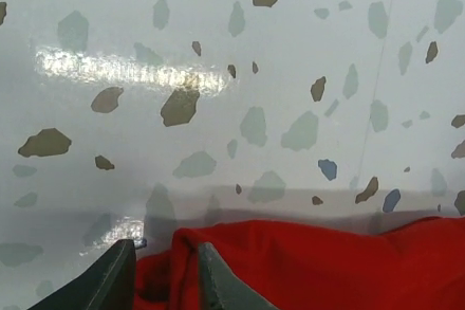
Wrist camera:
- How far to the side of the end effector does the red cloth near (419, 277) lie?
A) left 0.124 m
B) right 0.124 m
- B
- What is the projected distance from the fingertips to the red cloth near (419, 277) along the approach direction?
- 0.019 m
